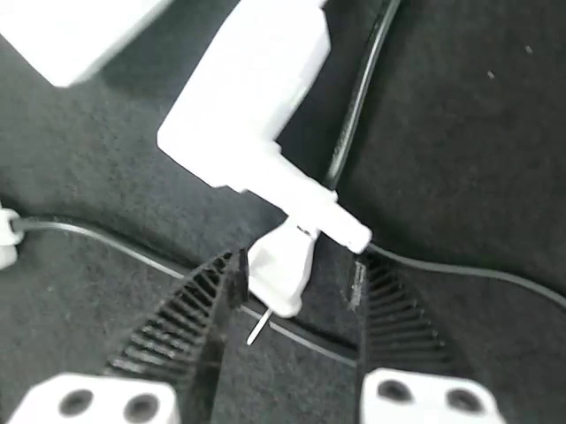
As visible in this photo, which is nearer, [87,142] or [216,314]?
[216,314]

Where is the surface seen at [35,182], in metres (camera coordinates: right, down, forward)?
(-0.082, -0.008, 0.137)

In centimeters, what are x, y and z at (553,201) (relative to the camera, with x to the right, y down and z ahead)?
(7.4, -0.1, 10.8)

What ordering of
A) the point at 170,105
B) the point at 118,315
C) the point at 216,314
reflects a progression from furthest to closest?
the point at 118,315 → the point at 170,105 → the point at 216,314

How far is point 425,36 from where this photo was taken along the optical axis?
104 millimetres

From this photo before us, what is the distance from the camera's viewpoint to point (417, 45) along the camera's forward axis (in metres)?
0.105

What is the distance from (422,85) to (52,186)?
0.121 metres

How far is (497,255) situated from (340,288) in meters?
0.046

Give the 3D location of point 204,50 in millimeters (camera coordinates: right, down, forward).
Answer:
(-21, -45, 116)

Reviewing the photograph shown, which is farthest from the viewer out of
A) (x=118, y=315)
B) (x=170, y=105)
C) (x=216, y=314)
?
(x=118, y=315)

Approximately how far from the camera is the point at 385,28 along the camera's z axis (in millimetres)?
105

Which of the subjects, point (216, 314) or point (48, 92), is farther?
point (48, 92)

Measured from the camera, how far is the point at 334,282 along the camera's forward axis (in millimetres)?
125

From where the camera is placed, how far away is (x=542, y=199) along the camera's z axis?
0.108 m

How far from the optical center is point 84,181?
0.437ft

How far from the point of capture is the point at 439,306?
0.121 meters

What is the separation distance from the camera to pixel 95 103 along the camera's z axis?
0.126 meters

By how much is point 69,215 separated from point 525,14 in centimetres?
14.7

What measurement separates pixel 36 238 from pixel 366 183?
4.52 inches

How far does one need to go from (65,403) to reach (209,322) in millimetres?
33

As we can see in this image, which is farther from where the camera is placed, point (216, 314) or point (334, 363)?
point (334, 363)

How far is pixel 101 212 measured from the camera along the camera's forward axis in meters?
0.135

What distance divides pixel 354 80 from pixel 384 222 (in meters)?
0.041
